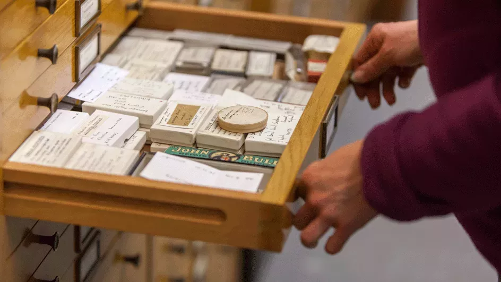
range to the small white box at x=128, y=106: 134cm
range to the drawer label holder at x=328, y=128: 135cm
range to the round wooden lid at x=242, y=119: 130cm
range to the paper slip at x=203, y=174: 118cm
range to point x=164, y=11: 168cm
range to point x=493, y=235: 121cm
